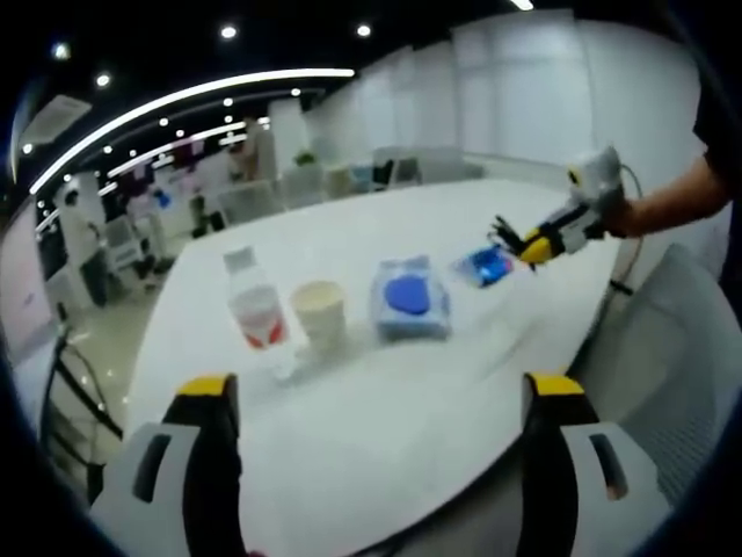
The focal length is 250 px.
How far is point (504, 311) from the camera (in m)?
0.375
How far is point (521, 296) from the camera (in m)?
0.405
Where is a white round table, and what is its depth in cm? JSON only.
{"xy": [383, 418], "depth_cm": 23.5}
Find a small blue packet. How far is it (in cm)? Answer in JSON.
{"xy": [485, 265], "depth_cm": 48.1}
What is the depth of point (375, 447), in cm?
20.4
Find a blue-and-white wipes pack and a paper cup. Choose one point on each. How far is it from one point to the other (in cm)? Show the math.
Blue-and-white wipes pack: at (408, 296), depth ≈ 41.6 cm
Paper cup: at (319, 313), depth ≈ 28.7 cm
Offset in the image plane ≈ 12.2 cm
Depth offset = 41.6 − 28.7 = 12.9 cm
Total distance = √(offset in the image plane² + depth offset²) = √(12.2² + 12.9²) = 17.8 cm
